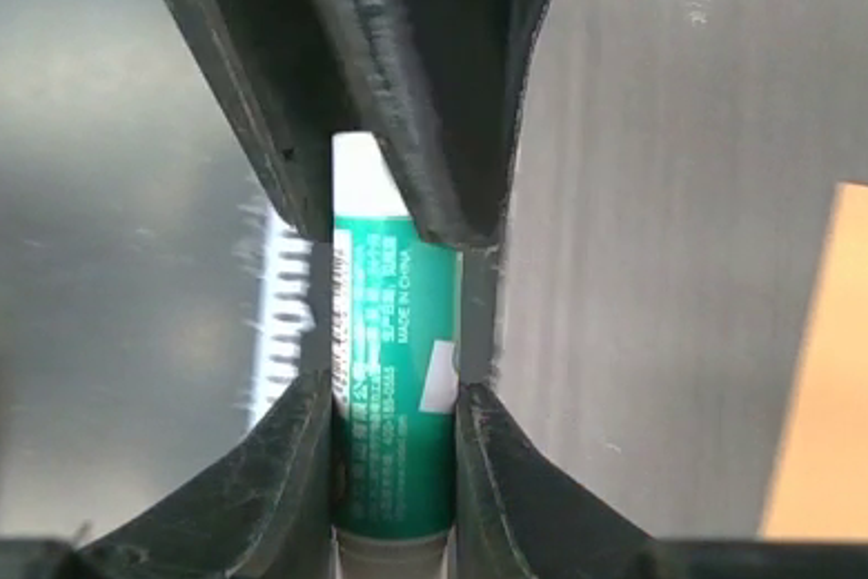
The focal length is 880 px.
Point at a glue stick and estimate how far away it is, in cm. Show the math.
Pixel: (395, 279)
Edge pixels: (337, 398), (455, 398)
Apparent size = 455 - 337 = 118 px
Real size: about 1.7 cm
Distance from the camera = focal length * real size / apparent size = 880 * 1.7 / 118 = 12.7 cm
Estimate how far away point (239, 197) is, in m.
0.470
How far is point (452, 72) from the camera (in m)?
0.105
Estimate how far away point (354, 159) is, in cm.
12.2
